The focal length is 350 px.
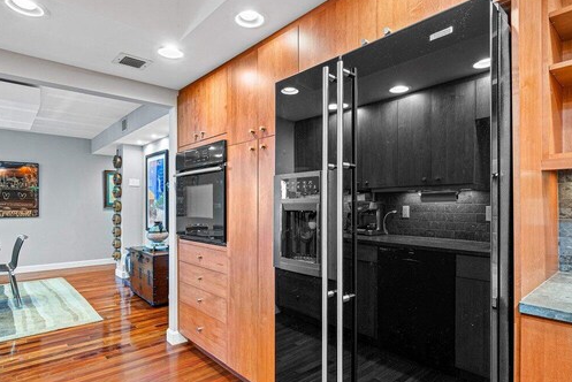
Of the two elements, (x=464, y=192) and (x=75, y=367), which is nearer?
(x=464, y=192)

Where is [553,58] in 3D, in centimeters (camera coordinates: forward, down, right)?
(136, -51, 103)

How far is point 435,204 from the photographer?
105cm

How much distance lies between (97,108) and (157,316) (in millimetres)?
2913

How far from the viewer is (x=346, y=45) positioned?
5.59ft

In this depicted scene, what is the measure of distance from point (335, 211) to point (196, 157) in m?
1.83

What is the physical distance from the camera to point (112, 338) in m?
3.22

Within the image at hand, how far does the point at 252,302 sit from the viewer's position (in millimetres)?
2203

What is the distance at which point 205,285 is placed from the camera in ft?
8.96

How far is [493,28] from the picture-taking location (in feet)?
3.32

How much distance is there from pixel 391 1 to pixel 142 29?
57.4 inches

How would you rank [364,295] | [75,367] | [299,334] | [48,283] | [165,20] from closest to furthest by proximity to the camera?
[364,295] → [299,334] → [165,20] → [75,367] → [48,283]

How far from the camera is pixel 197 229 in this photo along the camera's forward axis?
2.80m

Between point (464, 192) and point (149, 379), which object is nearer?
point (464, 192)

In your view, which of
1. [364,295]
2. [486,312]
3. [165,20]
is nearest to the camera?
[486,312]

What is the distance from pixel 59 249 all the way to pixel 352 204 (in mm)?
7097

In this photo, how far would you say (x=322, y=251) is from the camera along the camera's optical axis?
129 centimetres

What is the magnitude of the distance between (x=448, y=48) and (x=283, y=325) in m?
1.30

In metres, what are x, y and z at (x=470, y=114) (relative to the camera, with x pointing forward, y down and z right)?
(1.01, -0.22, 0.53)

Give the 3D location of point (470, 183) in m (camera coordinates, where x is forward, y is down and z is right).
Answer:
(0.99, -0.02, 0.53)

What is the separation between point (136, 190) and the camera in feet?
19.3

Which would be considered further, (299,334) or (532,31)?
(299,334)

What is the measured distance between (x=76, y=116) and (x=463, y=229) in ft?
18.6
